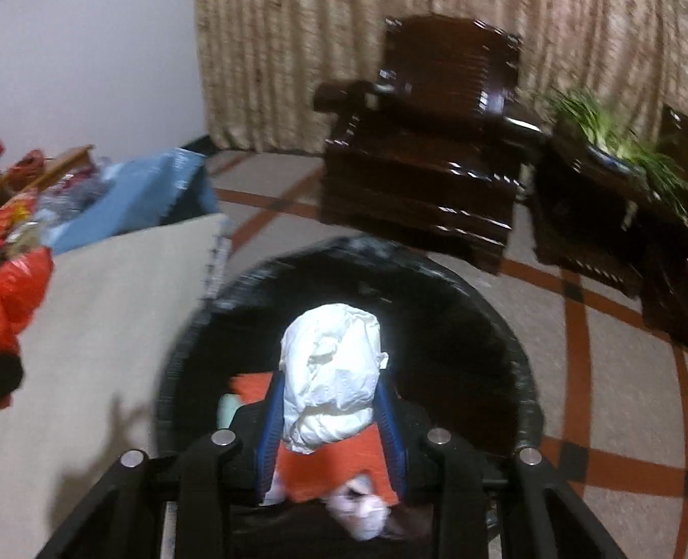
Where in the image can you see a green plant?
(619, 141)

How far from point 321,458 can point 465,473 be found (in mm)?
240

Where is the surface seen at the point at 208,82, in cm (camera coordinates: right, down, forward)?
(-106.8, -161.8, 198.2)

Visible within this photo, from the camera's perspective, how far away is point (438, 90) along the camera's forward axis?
1.31 metres

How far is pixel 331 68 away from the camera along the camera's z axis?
167.2cm

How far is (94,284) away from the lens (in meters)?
0.38

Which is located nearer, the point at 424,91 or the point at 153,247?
the point at 153,247

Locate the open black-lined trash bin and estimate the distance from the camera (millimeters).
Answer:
(523, 359), 237 millimeters

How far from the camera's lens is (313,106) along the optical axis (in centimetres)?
106.6

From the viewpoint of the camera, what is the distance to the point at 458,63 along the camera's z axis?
3.930ft

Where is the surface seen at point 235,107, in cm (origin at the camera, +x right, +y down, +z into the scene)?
(-82.8, -135.9, 206.5)

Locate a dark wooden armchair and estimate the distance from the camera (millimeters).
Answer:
(426, 156), 1098 millimeters

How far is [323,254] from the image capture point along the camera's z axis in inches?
13.47

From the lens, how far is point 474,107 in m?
1.26

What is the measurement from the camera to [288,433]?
106 mm

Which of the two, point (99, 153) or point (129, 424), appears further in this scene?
point (99, 153)

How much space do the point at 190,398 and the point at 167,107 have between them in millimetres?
2431

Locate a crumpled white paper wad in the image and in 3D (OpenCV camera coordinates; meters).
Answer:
(330, 369), at (-0.005, 0.031, 0.106)

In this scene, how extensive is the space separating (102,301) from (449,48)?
1.69 meters

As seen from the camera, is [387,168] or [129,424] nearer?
[129,424]

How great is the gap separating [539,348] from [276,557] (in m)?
0.99
